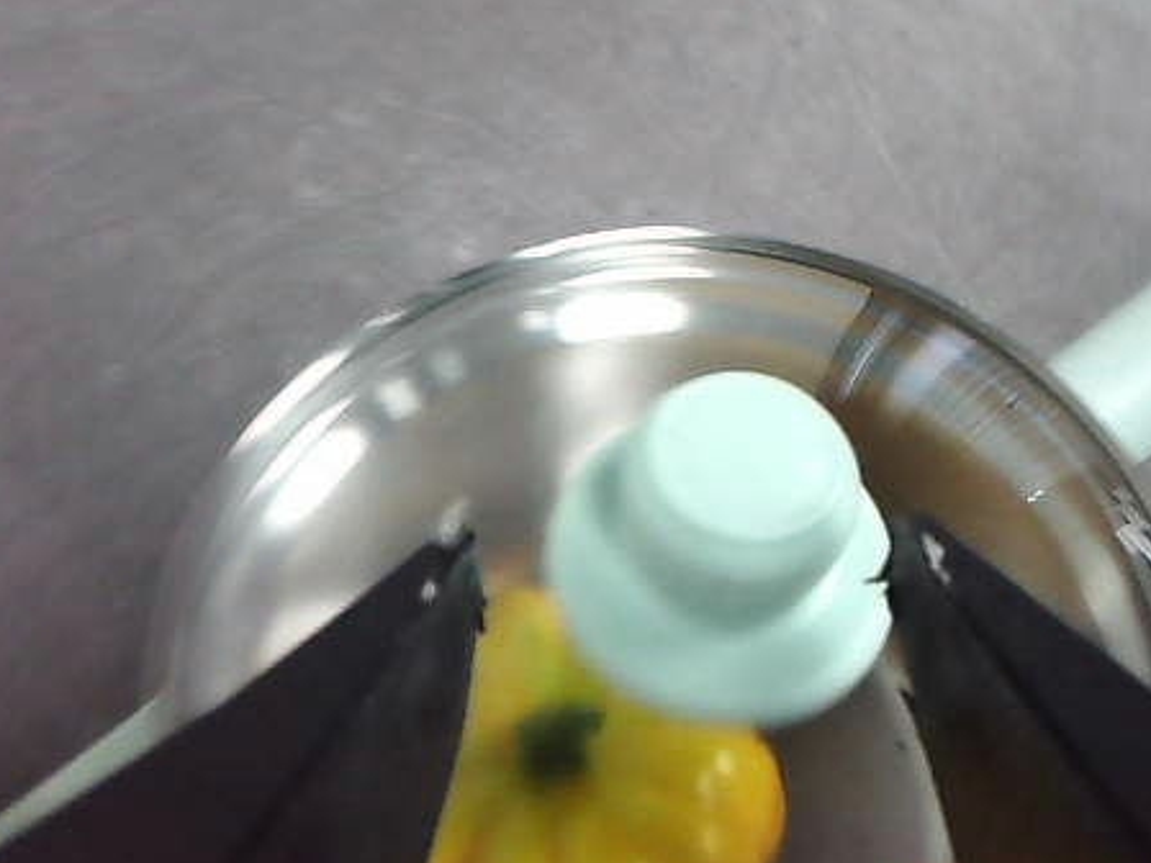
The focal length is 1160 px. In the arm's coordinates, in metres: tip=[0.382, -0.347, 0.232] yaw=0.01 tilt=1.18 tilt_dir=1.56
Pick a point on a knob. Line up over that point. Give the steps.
Knob: at (723, 550)
Going straight down, the gripper lands at: (683, 746)
Gap right in the picture ~ 0.004 m
Gap up in the picture ~ 0.013 m
Picture right, in the arm's axes = (cos(yaw), sin(yaw)) = (cos(0.01), sin(0.01)) = (1.000, 0.010)
Picture up, in the arm's axes = (-sin(yaw), cos(yaw)) = (-0.010, 1.000)
Move = gap right * picture right + gap up * picture up = 0.004 * (1.000, 0.010) + 0.013 * (-0.010, 1.000) = (0.004, 0.013) m
New position = tip + move = (0.382, -0.347) + (0.004, 0.013) = (0.386, -0.334) m
Distance to move = sqrt(0.004**2 + 0.013**2) = 0.014 m
Lined up before moving (within 0.02 m)? 0.014 < 0.02, so yes
